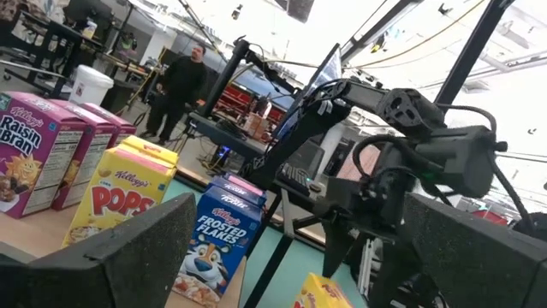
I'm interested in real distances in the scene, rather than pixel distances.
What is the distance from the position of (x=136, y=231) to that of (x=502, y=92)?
13.962 feet

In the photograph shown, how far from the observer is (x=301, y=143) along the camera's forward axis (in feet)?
2.174

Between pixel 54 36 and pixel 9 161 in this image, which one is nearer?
pixel 9 161

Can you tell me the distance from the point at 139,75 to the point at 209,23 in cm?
120.5

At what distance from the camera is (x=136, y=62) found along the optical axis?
3678 mm

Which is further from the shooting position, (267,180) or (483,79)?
(483,79)

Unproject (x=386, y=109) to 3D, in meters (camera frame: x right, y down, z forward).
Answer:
(0.157, -0.061, 0.382)

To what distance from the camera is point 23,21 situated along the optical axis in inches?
131.89

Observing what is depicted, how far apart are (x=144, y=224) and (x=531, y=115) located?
4.252 metres

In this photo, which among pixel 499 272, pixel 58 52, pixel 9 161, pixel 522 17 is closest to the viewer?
pixel 499 272

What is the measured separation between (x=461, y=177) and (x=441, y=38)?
137.91 inches

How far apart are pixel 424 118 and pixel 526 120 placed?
3949 millimetres

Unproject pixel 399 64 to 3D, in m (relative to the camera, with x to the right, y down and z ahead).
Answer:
(1.596, -1.135, 3.492)

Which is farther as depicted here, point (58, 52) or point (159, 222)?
point (58, 52)

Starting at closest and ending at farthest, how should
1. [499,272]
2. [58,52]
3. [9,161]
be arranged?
[499,272], [9,161], [58,52]

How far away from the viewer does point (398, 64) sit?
11.466 feet

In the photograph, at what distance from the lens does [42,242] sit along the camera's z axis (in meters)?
0.278

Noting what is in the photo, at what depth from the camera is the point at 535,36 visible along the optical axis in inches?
104.14

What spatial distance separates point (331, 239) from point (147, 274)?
32.5 cm

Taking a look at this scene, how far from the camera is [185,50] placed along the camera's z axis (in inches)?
154.20

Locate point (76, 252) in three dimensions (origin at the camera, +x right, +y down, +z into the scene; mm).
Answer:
(-44, 22, 61)

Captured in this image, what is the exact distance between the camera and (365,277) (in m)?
0.706

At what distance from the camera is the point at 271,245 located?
66.3cm
